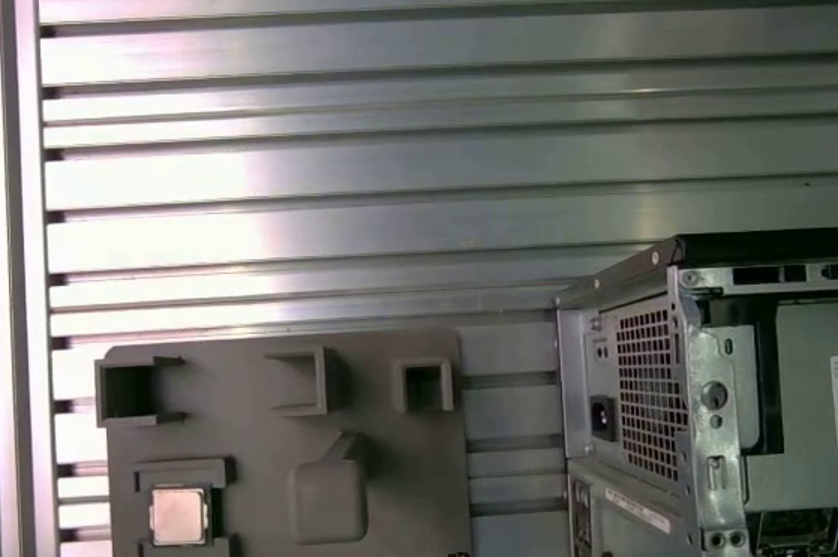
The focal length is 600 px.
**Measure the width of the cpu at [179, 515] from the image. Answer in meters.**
0.034 meters, roughly.

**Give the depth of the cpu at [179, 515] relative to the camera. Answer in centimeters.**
It's about 34.7 centimeters away.

